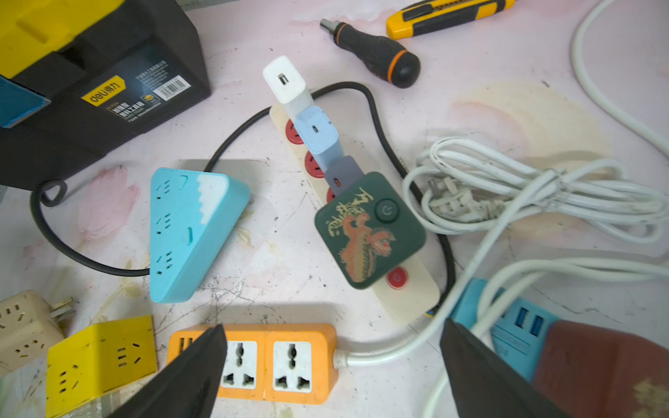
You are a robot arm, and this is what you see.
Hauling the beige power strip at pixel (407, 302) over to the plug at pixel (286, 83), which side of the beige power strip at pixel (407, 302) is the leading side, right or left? left
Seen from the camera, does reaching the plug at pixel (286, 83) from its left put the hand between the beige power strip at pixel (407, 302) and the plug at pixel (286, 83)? no
